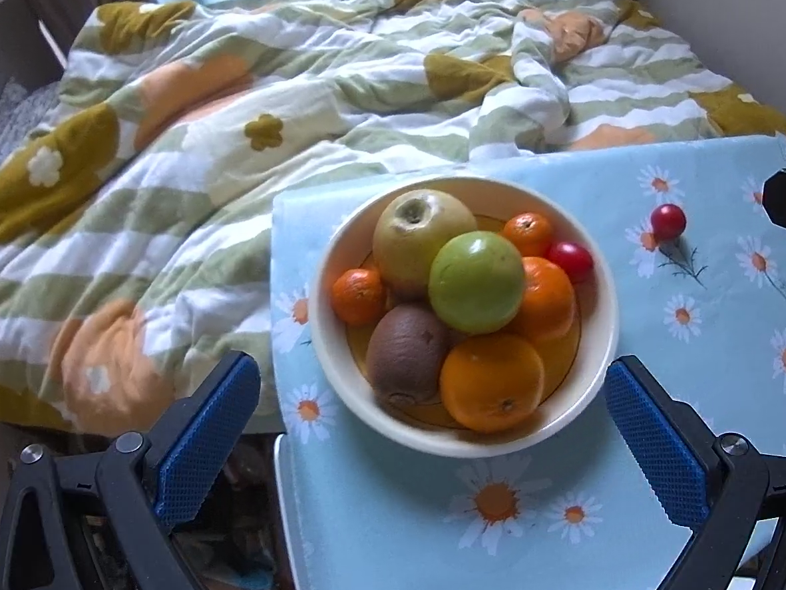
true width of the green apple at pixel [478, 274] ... 4.9 cm
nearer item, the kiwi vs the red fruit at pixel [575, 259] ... The kiwi
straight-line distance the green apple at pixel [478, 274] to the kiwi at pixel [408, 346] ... 6.3 cm
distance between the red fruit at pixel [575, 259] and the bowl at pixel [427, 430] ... 14.5 cm
